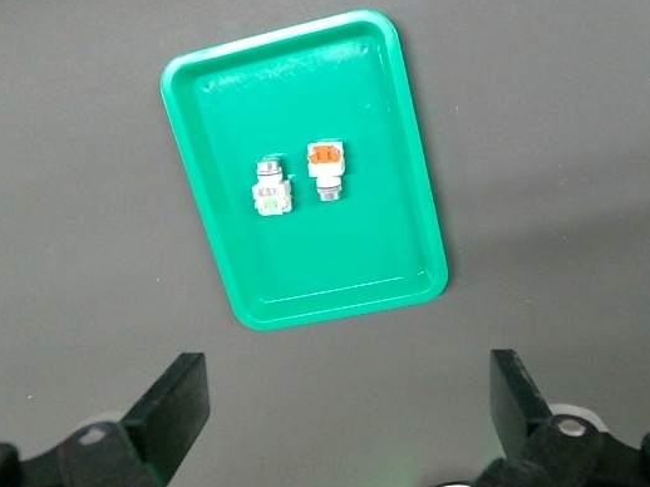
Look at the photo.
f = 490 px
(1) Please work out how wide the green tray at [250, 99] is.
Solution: 26.5 cm
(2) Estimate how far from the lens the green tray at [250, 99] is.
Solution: 54.8 cm
